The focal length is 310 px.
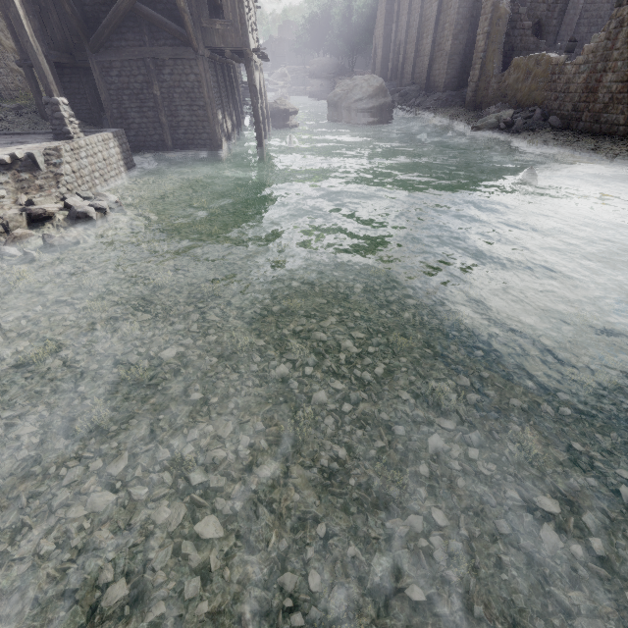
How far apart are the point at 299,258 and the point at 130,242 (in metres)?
4.53

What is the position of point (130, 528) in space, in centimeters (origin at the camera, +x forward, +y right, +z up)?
(311, -181, -212)

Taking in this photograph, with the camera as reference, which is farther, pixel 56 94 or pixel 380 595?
pixel 56 94

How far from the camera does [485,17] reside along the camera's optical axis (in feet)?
75.9

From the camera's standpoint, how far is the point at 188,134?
16641mm

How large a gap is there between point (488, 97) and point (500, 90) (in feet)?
5.47

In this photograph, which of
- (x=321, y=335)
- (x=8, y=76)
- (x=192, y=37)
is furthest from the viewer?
(x=8, y=76)

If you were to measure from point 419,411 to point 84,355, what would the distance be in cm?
511

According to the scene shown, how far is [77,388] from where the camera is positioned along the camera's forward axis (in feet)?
14.5

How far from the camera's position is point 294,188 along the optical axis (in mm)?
13039

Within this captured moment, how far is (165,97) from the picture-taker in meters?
15.6

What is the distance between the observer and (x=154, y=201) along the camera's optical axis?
36.1 feet

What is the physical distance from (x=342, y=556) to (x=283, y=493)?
832 mm

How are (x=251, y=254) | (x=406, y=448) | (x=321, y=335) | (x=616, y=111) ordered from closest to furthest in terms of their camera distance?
(x=406, y=448) < (x=321, y=335) < (x=251, y=254) < (x=616, y=111)

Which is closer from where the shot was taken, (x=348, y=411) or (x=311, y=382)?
(x=348, y=411)

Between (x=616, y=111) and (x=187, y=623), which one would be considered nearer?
(x=187, y=623)

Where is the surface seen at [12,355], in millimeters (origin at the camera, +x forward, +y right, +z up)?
(4871, -4681, -647)

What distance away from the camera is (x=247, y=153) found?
61.0ft

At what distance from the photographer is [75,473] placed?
3.45m

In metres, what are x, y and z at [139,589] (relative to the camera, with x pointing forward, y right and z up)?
(2.74, -1.52, -2.40)

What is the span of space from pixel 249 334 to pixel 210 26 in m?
16.6

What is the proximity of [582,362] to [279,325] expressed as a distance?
16.3 feet

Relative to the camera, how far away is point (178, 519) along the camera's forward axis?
315 cm
